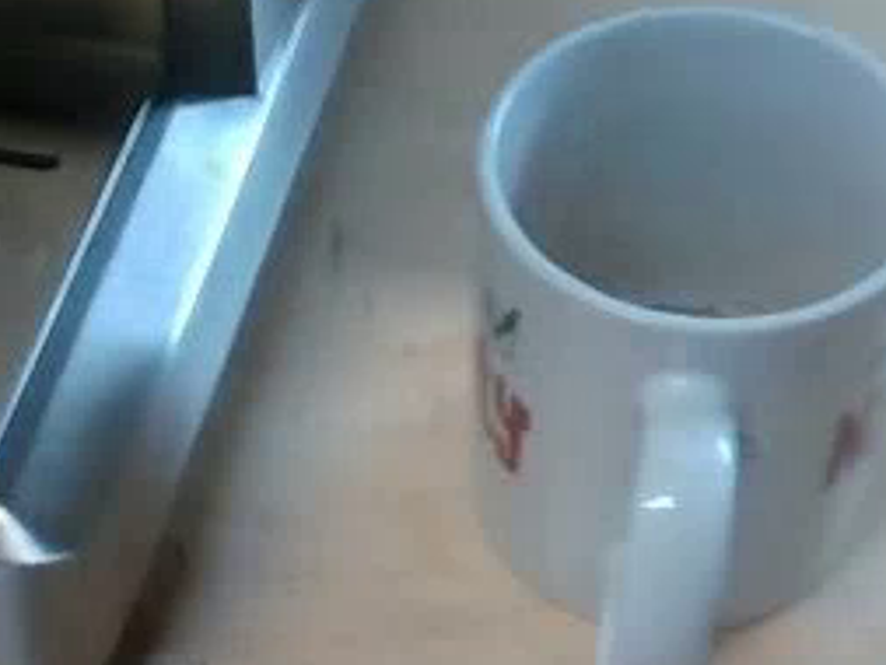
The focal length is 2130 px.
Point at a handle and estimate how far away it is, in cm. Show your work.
Position in the image: (667, 568)
Opposite edges: (614, 553), (724, 575)
Size in pixels = √((724 − 614)² + (575 − 553)²) = 112 px
Actual size ≈ 1.8 cm
Depth = focal length × actual size ÷ size in pixels = 2130 × 1.8 ÷ 112 = 34.2 cm
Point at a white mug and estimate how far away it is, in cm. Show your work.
Position in the image: (705, 180)
Opposite edges: (584, 613), (761, 16)
Size in pixels = √((761 − 584)² + (613 − 16)²) = 623 px
Actual size ≈ 12.1 cm
Depth = focal length × actual size ÷ size in pixels = 2130 × 12.1 ÷ 623 = 41.4 cm
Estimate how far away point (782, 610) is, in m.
0.431
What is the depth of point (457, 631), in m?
0.431
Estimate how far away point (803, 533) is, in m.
0.410
